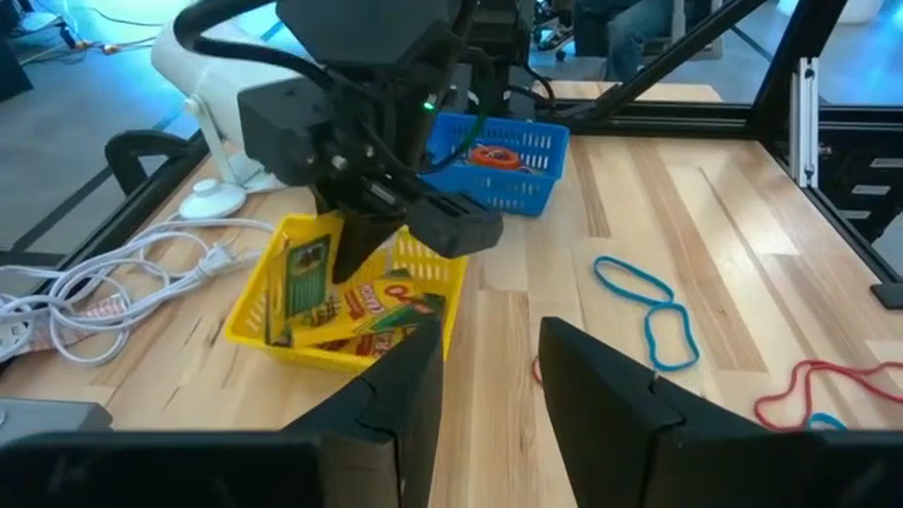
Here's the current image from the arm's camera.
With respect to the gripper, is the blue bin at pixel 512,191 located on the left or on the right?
Right
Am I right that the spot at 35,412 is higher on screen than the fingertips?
No
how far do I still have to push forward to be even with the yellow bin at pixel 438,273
About 25.4 cm
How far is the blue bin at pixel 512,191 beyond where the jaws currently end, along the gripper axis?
About 36.3 cm
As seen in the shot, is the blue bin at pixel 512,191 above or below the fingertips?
Above
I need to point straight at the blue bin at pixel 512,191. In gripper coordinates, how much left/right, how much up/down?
Right 4.8 cm, down 3.9 cm
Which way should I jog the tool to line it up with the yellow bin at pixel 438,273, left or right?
Left
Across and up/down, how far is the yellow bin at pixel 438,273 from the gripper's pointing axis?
Left 2.5 cm, down 8.5 cm
